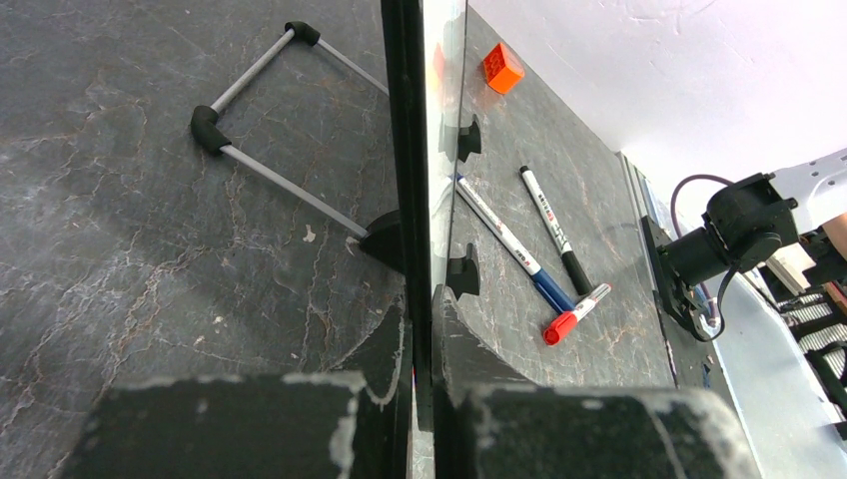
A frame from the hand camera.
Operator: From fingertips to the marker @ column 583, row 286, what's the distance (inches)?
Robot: 10.4
